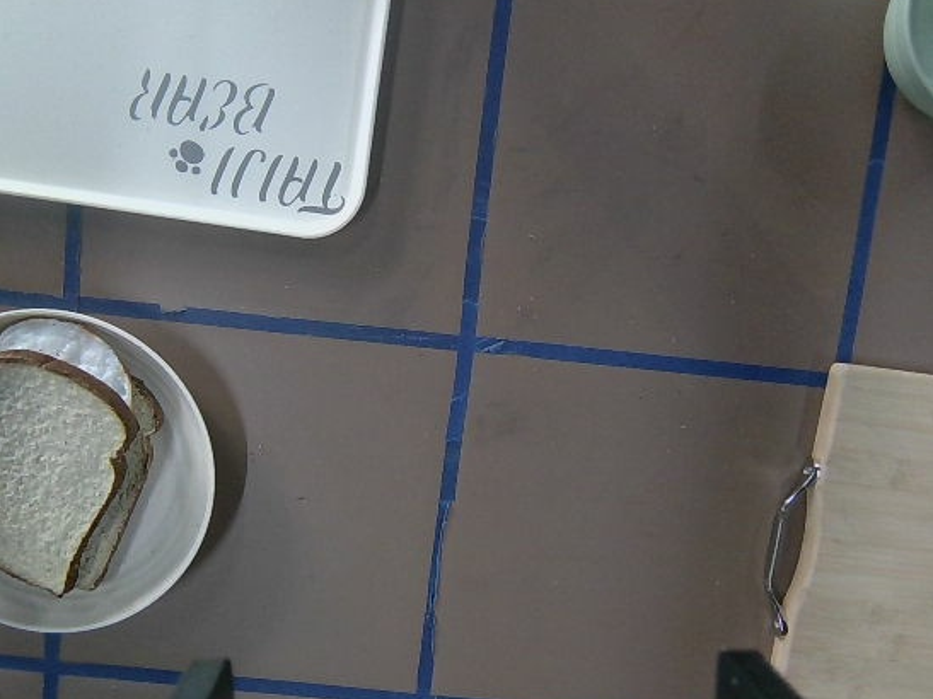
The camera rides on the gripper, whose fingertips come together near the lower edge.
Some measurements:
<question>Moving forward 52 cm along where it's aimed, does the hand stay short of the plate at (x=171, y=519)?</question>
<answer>No</answer>
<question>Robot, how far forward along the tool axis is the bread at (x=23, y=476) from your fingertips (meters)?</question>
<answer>0.297 m</answer>
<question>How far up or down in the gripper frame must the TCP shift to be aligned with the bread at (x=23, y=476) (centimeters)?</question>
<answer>Down: 2.7 cm</answer>
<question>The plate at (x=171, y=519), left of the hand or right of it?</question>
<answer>Left</answer>
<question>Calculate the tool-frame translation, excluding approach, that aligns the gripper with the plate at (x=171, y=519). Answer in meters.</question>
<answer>Left: 0.162 m; down: 0.061 m</answer>
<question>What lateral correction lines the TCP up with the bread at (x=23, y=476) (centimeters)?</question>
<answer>Left: 23.8 cm</answer>
